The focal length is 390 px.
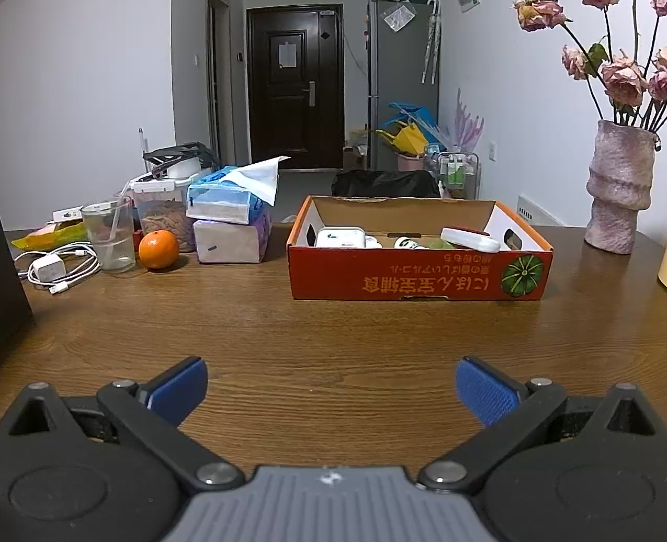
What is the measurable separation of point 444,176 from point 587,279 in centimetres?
161.4

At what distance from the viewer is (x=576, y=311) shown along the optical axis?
0.432 m

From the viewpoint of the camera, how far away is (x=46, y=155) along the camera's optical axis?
2.487 meters

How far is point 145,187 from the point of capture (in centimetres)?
55.8

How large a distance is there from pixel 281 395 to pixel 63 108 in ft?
10.526

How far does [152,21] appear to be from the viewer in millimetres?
2147

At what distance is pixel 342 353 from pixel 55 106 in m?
3.265

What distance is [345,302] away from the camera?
0.469m

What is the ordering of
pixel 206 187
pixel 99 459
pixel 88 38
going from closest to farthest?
pixel 99 459 → pixel 206 187 → pixel 88 38

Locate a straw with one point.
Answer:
(116, 216)

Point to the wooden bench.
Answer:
[335, 333]

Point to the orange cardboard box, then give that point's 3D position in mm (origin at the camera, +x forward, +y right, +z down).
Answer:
(419, 275), at (449, 100, 5)

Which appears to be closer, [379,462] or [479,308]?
[379,462]

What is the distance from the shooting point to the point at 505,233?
0.574m

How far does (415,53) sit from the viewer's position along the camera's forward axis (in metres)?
2.698

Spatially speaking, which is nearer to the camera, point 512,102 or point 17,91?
point 512,102

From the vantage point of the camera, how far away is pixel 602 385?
30.7 centimetres

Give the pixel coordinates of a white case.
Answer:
(340, 237)

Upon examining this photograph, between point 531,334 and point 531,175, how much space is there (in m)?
1.303

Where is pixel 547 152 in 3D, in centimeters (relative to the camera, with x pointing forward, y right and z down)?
(129.1, 82.1, -45.0)

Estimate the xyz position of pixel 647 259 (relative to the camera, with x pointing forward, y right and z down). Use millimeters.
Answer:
(573, 603, -19)
